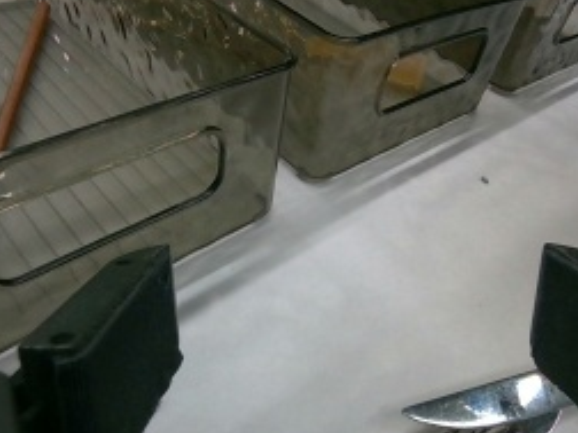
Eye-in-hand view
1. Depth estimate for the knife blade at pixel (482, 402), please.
About 0.167 meters.
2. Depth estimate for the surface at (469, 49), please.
About 0.297 meters.
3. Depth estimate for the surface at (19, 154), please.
About 0.129 meters.
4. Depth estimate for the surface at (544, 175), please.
About 0.282 meters.
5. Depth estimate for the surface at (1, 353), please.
About 0.168 meters.
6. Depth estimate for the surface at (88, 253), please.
About 0.167 meters.
